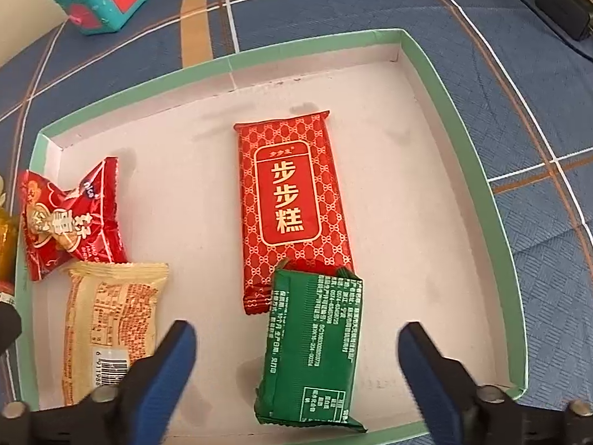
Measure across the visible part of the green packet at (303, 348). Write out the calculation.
True size: about 4.0 cm
Opposite edges: (266, 348), (356, 350)
Size in pixels = sqrt((356 - 266)^2 + (350 - 348)^2) = 90 px
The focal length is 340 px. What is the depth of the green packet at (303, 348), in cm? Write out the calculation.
Distance = focal length * true size / size in pixels = 340 * 4.0 / 90 = 15.1 cm
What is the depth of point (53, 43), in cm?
30.8
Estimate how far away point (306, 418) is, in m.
0.14
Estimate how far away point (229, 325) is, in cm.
17.9
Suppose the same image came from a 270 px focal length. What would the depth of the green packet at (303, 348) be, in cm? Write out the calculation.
Distance = focal length * true size / size in pixels = 270 * 4.0 / 90 = 12.0 cm
